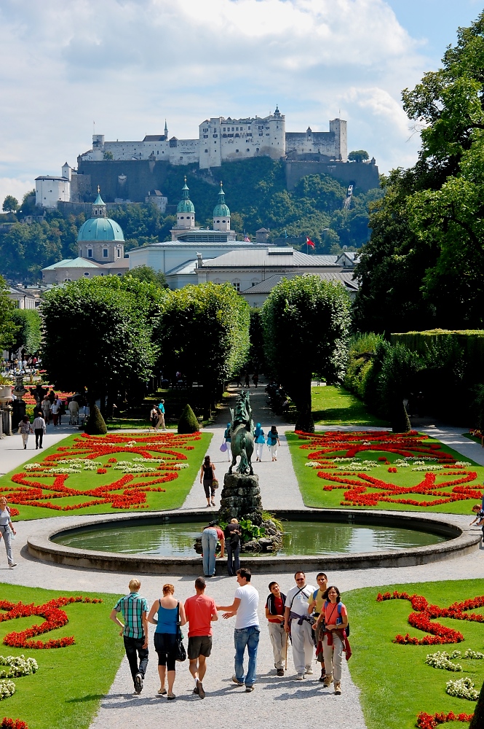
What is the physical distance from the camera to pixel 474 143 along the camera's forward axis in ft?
133

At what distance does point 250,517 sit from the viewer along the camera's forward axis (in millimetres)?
20234

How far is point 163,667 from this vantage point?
11.7 meters

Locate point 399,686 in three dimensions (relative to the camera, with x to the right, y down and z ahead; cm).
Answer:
(180, 366, 1183)

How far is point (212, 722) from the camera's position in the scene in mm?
10867

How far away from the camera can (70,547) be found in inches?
772

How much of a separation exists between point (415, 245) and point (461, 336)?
389 inches

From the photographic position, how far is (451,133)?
44031mm

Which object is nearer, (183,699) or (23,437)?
(183,699)

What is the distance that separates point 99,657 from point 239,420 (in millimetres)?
8827

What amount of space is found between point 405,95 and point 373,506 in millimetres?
33409

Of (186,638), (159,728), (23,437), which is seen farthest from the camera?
(23,437)

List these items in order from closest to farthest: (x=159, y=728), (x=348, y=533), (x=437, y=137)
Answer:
1. (x=159, y=728)
2. (x=348, y=533)
3. (x=437, y=137)

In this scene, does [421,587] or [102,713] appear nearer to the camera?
[102,713]

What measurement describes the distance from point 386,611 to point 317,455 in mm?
19287

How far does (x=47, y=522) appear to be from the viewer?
76.9ft

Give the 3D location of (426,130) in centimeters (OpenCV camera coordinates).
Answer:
(798, -1014, 4497)

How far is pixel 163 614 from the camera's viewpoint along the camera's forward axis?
1170 centimetres

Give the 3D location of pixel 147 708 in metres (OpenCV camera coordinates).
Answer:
(-1.03, 3.73, 11.29)

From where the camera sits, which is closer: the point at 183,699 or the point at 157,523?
the point at 183,699

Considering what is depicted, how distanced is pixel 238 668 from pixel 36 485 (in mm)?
17450

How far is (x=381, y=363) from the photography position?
49812 mm

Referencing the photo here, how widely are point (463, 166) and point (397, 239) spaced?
23.4 metres
